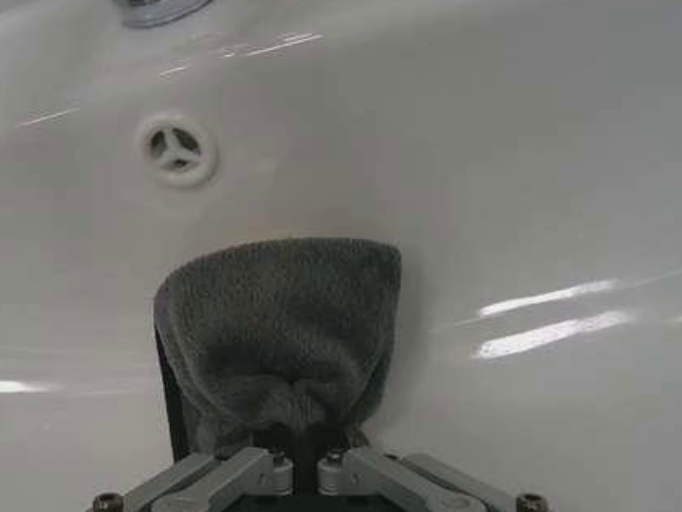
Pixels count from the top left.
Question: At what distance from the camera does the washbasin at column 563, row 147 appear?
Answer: 19.6 centimeters

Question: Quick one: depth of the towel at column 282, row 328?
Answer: 19.0 centimeters

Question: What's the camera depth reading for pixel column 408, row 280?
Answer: 22.8 centimeters

